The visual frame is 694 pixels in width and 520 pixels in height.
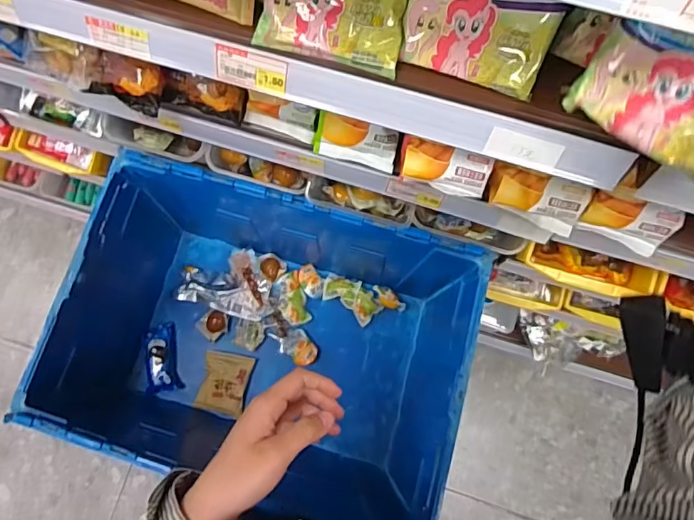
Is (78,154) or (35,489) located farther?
(35,489)

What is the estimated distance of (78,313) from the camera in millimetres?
743

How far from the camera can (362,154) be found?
0.595m

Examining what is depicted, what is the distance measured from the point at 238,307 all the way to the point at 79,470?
74.3 centimetres

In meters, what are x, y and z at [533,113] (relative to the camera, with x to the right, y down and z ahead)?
(0.160, -0.127, 0.442)

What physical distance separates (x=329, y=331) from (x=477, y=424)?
0.644m

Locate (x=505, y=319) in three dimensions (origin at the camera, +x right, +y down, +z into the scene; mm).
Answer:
(356, 134, 1184)

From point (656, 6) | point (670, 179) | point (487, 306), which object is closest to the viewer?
point (656, 6)

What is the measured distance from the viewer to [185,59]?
469 millimetres

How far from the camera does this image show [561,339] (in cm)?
124.9

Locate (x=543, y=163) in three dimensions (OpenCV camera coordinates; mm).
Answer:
(175, -87, 463)

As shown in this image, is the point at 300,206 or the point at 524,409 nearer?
the point at 300,206

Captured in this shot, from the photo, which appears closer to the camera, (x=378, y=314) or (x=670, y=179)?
(x=670, y=179)

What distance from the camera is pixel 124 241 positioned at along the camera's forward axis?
2.679ft

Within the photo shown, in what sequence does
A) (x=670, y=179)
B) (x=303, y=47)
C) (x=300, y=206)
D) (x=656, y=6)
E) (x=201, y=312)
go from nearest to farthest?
1. (x=656, y=6)
2. (x=303, y=47)
3. (x=670, y=179)
4. (x=300, y=206)
5. (x=201, y=312)

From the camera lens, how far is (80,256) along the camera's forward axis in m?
0.715

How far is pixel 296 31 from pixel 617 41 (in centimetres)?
24.8

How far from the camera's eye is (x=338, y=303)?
978mm

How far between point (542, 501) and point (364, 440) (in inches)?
26.41

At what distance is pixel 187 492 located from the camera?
0.392 meters

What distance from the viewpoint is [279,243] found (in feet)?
3.184

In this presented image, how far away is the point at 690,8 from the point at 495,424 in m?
1.274

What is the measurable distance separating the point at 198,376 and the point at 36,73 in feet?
1.865
